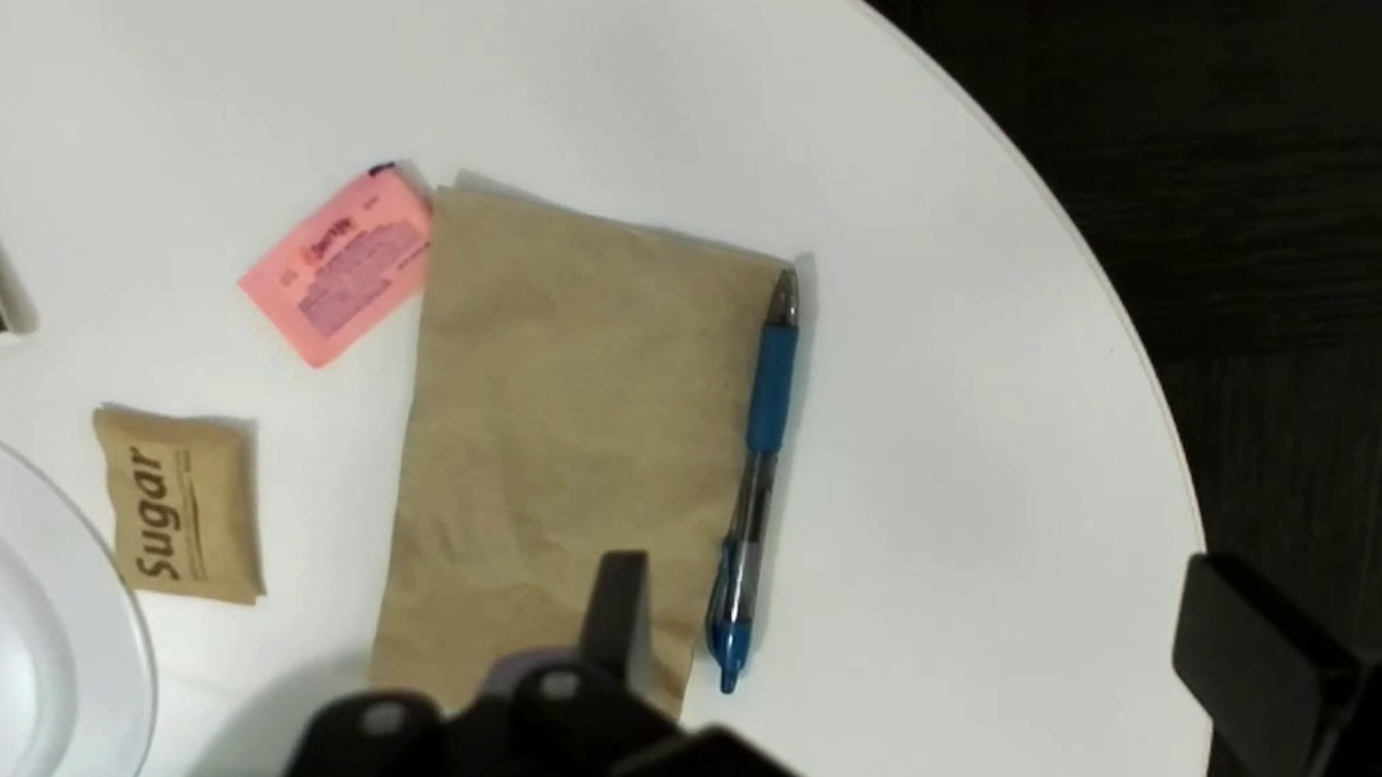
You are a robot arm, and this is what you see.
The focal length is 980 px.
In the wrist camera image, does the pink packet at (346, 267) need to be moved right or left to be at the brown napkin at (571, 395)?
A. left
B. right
B
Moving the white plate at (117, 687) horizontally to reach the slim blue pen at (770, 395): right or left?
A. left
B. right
B
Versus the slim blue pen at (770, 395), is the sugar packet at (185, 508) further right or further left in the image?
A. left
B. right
A
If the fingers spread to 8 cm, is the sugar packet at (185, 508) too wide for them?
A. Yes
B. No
B
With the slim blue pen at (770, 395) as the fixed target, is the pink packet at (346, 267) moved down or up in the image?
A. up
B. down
B
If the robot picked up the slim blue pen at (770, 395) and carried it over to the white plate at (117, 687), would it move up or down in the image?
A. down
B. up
A
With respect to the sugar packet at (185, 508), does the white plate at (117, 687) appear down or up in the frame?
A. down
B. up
A
